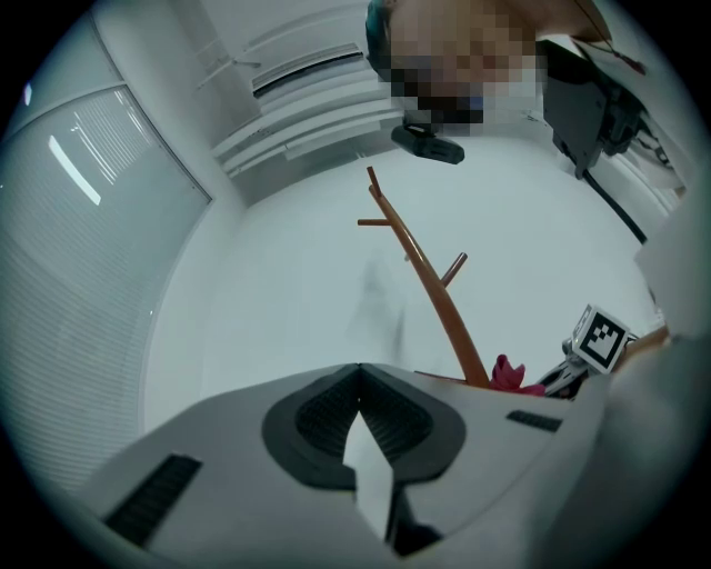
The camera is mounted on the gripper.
The distance from the camera to the spot at pixel x=316, y=357 comes out to 497mm.
The estimated distance from the spot at pixel x=421, y=181 to the spot at pixel x=414, y=235 is 397mm.
Behind the spot at pixel x=290, y=373, at a greater camera distance, sits the spot at pixel x=218, y=167, by 371mm.
Relative to the camera, the spot at pixel x=421, y=181 sits at a depth of 774mm.
The estimated distance from the spot at pixel x=316, y=357 to the spot at pixel x=290, y=373 is 107mm.
